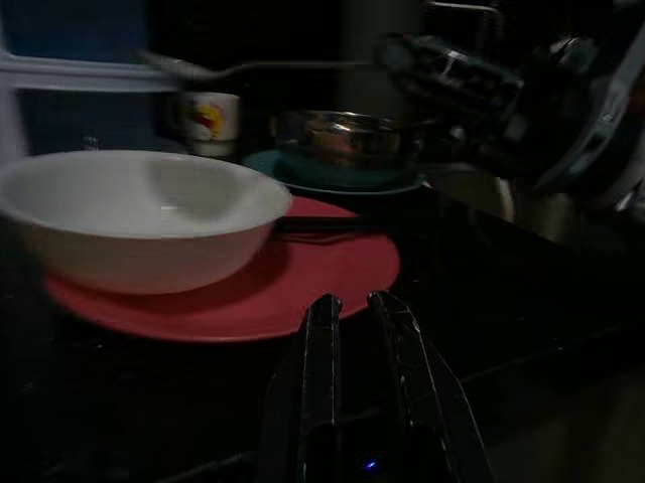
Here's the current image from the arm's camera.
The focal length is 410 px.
Input: Depth estimate for the spot at (186, 108), please. Report lengths in centimetres.
Output: 54.5 centimeters.
Input: Estimate the camera's range to the spot at (312, 154). Report lengths in centimetres.
Output: 40.3 centimeters.
Input: Verify: the spot at (452, 449) has smaller depth from the camera than the spot at (387, 258).
Output: Yes.
Input: Could you tell me how far apart the spot at (304, 275) and the spot at (186, 108) really are, in centimetres?
Output: 38.5 centimeters.
Input: How far is the spot at (82, 456) from where the picture was taken, in centimetres?
Output: 13.6 centimeters.
Input: Estimate the true distance between the spot at (452, 449) and the spot at (387, 258). Report lengths in centimetres.
Output: 20.6 centimeters.
Input: Say how far the spot at (311, 210) is from the spot at (82, 456). Report lengths in centimetres.
Output: 23.4 centimeters.
